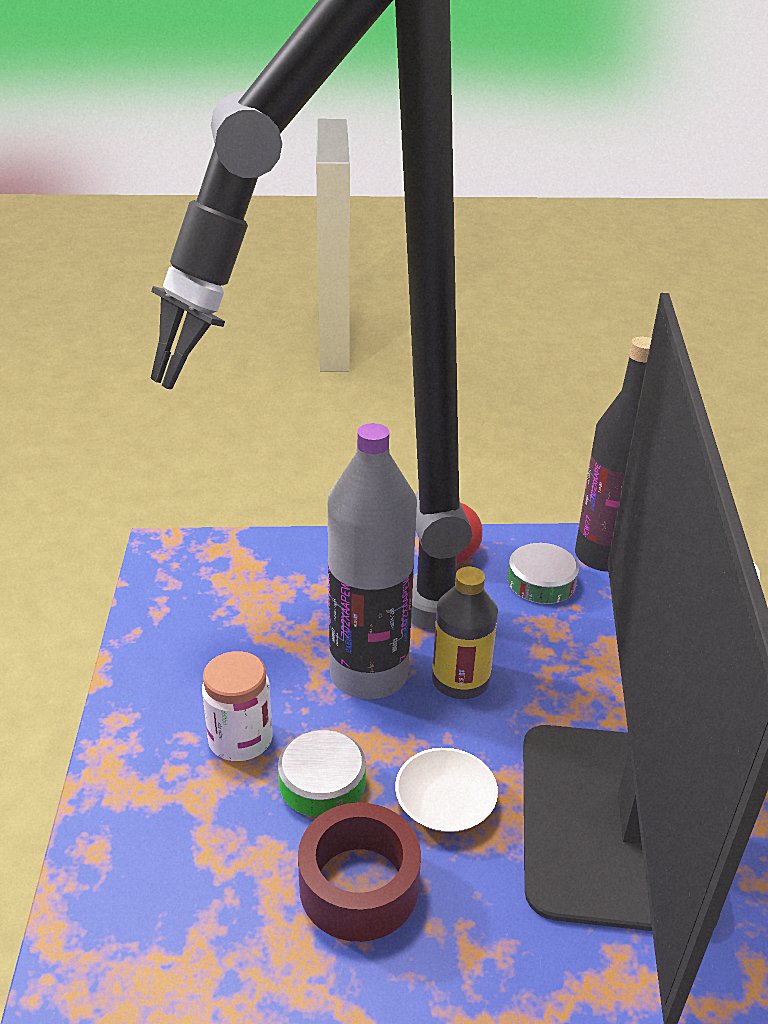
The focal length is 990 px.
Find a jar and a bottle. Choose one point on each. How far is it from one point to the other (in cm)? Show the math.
Jar: pixel (237, 706), depth ≈ 94.8 cm
Bottle: pixel (370, 570), depth ≈ 96.4 cm
Gap in the image plane ≈ 18.2 cm
Depth gap = 96.4 − 94.8 = 1.6 cm
Total distance = √(gap in the image plane² + depth gap²) = √(18.2² + 1.6²) = 18.3 cm
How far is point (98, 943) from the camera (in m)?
0.84
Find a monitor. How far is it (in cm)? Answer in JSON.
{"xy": [671, 701], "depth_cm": 72.5}
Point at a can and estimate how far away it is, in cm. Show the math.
Pixel: (543, 573)
Edges: (508, 573), (577, 573)
Size in the image = 577 − 508 = 69 px
Physical size ≈ 8.3 cm
Distance = focal length × physical size / size in the image = 990 × 8.3 / 69 = 119.1 cm
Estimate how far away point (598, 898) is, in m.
0.87
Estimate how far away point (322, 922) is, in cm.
84.2
